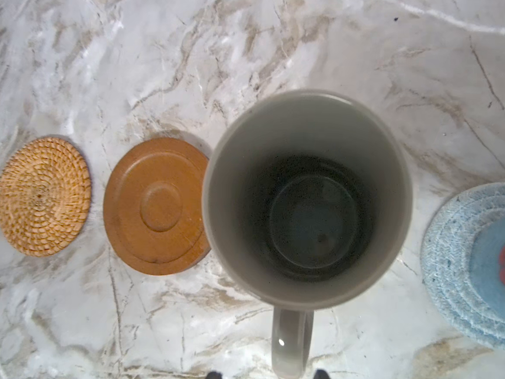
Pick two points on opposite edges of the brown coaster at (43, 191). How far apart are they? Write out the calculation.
Physical size ≈ 10.7 cm
Opposite edges: (43, 138), (43, 256)
Size in pixels = 256 - 138 = 118 px
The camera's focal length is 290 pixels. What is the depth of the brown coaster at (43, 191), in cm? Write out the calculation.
Distance = focal length * physical size / size in pixels = 290 * 10.7 / 118 = 26.3 cm
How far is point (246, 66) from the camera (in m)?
0.252
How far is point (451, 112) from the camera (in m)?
0.216
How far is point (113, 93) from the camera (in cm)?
27.8
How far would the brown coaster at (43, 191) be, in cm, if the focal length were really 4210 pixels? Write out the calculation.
Distance = focal length * physical size / size in pixels = 4210 * 10.7 / 118 = 381.8 cm
